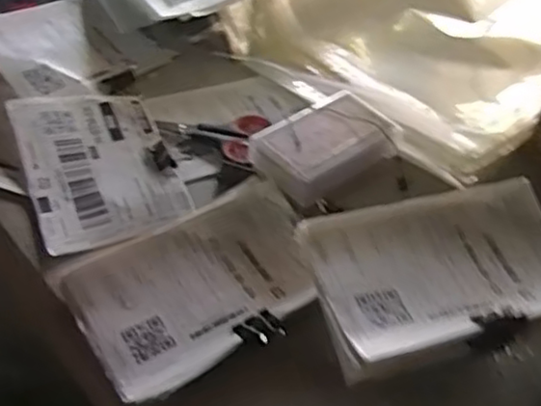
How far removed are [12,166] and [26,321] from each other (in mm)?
153

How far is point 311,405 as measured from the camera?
37.4 centimetres

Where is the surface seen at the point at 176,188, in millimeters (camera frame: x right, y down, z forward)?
(-67, -10, 490)

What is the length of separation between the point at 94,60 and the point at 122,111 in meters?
0.075

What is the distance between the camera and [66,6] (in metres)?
0.598

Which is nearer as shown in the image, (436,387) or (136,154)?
(436,387)

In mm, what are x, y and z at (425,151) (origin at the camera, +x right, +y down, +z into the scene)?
(116, -38, 506)

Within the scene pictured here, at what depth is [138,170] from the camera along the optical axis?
1.652 feet

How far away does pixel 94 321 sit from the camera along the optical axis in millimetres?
405

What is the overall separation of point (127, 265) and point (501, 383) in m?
0.231

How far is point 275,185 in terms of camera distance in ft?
1.544

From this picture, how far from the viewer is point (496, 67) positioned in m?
0.602

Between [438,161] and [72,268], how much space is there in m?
0.270

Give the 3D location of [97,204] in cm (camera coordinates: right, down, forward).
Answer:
(-12.0, 0.1, 47.6)

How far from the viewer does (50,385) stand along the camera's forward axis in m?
0.591

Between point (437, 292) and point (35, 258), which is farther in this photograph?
point (35, 258)

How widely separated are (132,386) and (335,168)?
0.197 m

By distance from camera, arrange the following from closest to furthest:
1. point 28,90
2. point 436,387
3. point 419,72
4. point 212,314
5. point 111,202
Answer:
point 436,387, point 212,314, point 111,202, point 28,90, point 419,72

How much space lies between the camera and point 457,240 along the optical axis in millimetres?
403

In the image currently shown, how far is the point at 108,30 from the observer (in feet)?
1.989

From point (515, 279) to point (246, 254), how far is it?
167 millimetres

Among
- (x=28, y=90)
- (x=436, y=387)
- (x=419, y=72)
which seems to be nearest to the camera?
(x=436, y=387)

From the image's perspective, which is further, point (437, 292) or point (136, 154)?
point (136, 154)
